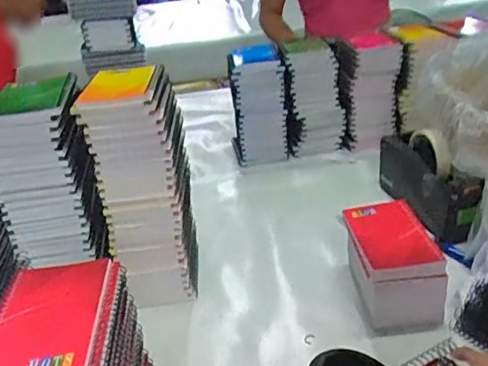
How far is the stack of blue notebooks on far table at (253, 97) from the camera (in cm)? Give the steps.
Edges: (254, 45), (262, 164)
True span ≈ 23.6 cm
Span in the image = √((262 - 254)² + (164 - 45)²) = 119 px
Focal length ≈ 520 px
Distance from the camera = focal length · true span / span in the image = 520 · 23.6 / 119 = 103.1 cm
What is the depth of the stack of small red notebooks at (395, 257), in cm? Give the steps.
Edges: (395, 200), (395, 329)
True span ≈ 15.3 cm
Span in the image = 329 - 200 = 129 px
Distance from the camera = focal length · true span / span in the image = 520 · 15.3 / 129 = 61.7 cm
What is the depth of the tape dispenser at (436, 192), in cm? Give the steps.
Edges: (379, 146), (475, 215)
True span ≈ 17.4 cm
Span in the image = √((475 - 379)² + (215 - 146)²) = 118 px
Distance from the camera = focal length · true span / span in the image = 520 · 17.4 / 118 = 76.7 cm
